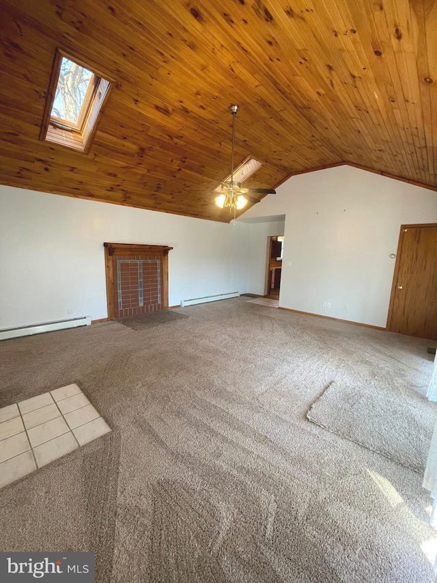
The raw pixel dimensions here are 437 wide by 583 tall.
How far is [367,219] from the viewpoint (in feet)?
16.1

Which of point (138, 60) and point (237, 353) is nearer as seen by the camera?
point (138, 60)

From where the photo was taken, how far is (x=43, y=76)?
2.48m

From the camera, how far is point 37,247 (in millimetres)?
4051

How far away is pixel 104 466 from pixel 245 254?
7286mm

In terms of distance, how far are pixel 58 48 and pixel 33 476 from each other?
360cm

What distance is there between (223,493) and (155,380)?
1.51 meters

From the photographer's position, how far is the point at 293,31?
1825mm

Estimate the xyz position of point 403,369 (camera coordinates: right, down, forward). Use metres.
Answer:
(2.49, 1.05, 3.18)

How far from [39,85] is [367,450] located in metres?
4.70

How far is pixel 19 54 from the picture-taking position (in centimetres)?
224

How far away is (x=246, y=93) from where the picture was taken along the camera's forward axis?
9.54 ft

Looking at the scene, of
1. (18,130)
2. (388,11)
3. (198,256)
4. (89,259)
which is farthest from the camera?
(198,256)

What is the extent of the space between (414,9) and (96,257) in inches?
198

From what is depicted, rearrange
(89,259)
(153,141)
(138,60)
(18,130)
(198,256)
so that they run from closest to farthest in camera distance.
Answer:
(138,60), (18,130), (153,141), (89,259), (198,256)

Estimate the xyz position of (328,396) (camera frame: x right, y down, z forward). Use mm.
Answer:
(1172, 1117, 2521)

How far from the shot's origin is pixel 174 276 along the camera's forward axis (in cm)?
616

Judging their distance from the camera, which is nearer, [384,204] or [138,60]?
[138,60]

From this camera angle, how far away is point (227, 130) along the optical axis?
3.75m

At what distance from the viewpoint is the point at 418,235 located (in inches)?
172

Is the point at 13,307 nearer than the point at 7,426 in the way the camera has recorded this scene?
No

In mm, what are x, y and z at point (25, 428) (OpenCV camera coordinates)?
(-1636, 1164, 1999)

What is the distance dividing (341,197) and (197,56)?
13.2 feet
